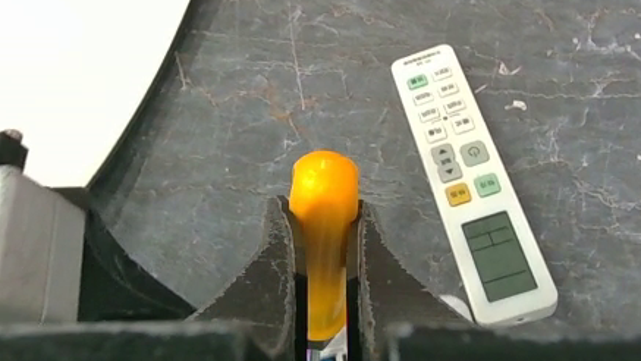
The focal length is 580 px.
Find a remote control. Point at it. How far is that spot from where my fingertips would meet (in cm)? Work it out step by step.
Where the fingertips would meet: pixel (329, 216), depth ≈ 14.9 cm
Remote control: pixel (502, 266), depth ≈ 24.7 cm
Forward = object depth − fingertip depth = 24.7 − 14.9 = 9.8 cm
Right of the fingertips ≈ 7.3 cm
Down from the fingertips ≈ 3.4 cm
Total distance = √(forward² + right² + down²) = √(9.8² + 7.3² + 3.4²) = 12.7 cm
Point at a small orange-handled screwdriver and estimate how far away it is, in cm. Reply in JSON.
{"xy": [326, 178], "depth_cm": 12.5}
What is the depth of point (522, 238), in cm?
24.9
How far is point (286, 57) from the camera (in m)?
0.366
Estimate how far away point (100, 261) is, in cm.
20.1
